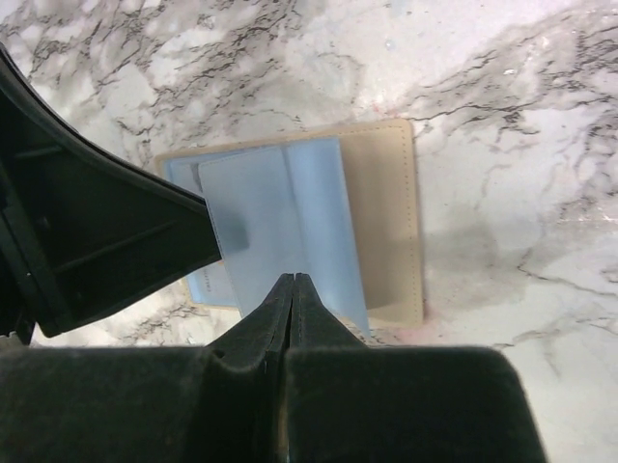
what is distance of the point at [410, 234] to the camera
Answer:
18.7 cm.
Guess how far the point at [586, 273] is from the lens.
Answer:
16.1 cm.
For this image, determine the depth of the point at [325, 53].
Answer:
18.0 cm.
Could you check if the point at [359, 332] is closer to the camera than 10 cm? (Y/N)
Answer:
N.
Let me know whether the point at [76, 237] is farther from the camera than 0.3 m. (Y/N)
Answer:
N.
